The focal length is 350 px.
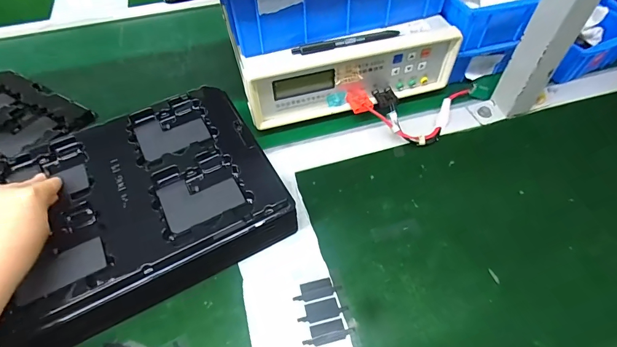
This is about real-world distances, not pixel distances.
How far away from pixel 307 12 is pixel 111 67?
1.210 feet

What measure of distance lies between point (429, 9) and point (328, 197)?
0.282 meters

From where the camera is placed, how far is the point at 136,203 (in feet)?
1.165

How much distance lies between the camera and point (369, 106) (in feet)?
1.542

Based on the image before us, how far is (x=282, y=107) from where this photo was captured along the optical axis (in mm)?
470

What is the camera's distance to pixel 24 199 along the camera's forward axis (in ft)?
0.966

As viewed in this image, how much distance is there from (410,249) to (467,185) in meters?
0.119

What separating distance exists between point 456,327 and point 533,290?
0.309ft

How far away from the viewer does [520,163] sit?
0.457 m

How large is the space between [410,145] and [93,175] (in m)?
0.379

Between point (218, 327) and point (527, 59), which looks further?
point (527, 59)

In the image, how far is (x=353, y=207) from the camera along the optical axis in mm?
421

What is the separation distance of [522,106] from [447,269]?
0.266m

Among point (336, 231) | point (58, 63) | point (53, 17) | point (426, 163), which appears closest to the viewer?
point (336, 231)

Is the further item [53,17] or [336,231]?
[53,17]

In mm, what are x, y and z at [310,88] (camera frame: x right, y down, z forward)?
(2, -110, 462)

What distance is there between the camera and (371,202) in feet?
1.394

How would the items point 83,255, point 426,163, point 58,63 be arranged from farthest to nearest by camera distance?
point 58,63
point 426,163
point 83,255

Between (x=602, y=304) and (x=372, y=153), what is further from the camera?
(x=372, y=153)

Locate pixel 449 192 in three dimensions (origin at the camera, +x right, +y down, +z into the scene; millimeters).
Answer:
(173, 23, 433)

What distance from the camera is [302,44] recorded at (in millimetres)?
436

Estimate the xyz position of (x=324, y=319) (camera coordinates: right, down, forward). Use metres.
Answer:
(0.016, 0.143, 0.346)

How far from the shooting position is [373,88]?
1.610ft
